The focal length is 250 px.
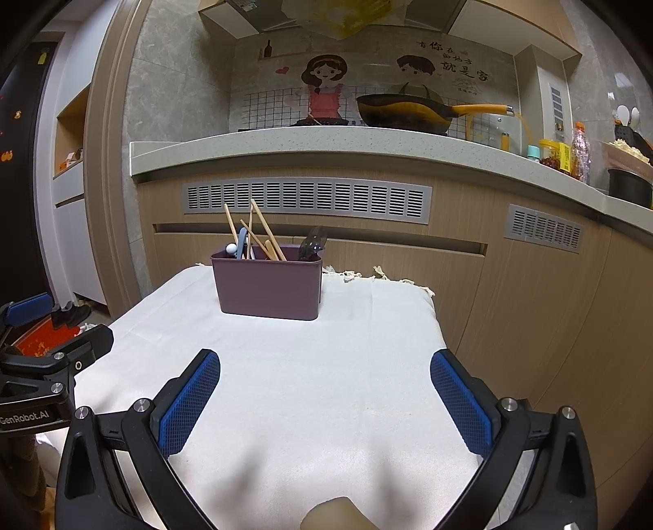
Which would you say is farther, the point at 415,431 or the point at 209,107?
the point at 209,107

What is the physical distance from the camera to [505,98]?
694 mm

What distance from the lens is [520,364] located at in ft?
1.86

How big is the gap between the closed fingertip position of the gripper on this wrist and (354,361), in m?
0.22

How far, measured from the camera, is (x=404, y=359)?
327 mm

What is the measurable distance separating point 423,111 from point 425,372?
0.63 m

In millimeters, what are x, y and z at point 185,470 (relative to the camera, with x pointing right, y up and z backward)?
(-133, -185, -157)

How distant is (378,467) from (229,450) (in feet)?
0.47

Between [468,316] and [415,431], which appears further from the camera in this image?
[468,316]

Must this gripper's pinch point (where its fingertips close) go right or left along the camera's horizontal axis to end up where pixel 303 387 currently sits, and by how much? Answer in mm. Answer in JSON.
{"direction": "left", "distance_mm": 28}

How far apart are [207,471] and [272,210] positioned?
1.616 ft

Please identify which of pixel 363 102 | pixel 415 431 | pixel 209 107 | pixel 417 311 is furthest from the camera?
pixel 209 107

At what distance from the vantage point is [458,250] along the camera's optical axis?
49.8cm

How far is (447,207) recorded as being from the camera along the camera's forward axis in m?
0.46

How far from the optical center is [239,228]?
565mm

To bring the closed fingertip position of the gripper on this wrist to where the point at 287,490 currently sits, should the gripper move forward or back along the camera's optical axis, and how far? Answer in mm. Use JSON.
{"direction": "forward", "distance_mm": 29}

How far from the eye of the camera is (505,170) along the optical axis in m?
0.38

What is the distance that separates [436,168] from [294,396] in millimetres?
472

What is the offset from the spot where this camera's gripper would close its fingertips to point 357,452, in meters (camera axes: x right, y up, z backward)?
(0.030, -0.135, -0.070)

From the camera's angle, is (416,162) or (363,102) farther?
(363,102)

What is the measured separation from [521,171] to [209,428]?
672mm

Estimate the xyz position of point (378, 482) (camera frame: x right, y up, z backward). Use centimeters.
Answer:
(4.8, -18.7, -16.6)

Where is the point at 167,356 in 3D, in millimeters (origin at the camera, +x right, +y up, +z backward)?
(-231, -118, -302)

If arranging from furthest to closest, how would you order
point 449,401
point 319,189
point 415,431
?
point 319,189 > point 415,431 > point 449,401

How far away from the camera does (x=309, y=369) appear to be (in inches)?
12.18

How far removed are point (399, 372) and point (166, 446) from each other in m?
0.30

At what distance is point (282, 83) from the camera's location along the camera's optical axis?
2.835 ft
